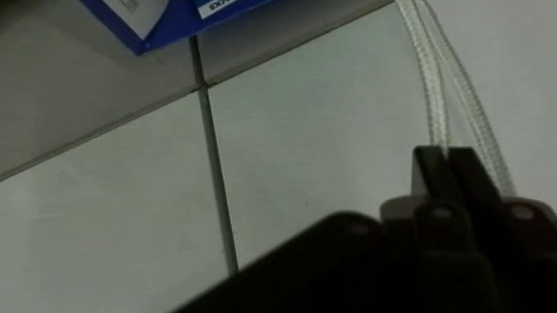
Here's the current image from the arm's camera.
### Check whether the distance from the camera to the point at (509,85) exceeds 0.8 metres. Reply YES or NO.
NO.

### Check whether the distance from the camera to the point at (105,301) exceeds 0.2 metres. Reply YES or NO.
YES.

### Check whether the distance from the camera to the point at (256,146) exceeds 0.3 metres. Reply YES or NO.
YES.

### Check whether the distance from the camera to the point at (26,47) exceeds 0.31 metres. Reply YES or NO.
YES.

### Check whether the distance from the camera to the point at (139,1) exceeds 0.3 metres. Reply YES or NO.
YES.

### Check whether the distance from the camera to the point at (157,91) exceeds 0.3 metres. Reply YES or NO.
YES.

